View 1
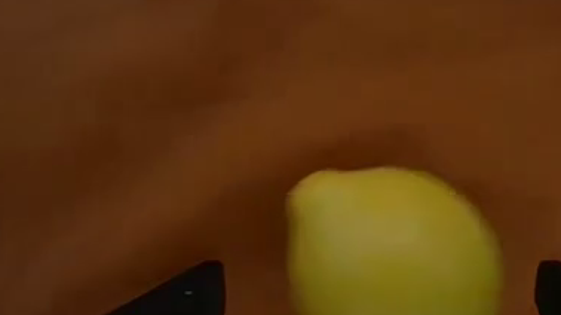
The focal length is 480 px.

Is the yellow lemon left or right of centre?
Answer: Right.
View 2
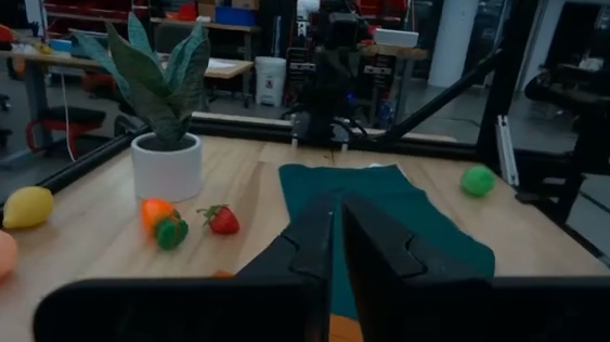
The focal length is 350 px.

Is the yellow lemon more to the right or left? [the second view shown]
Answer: Left.
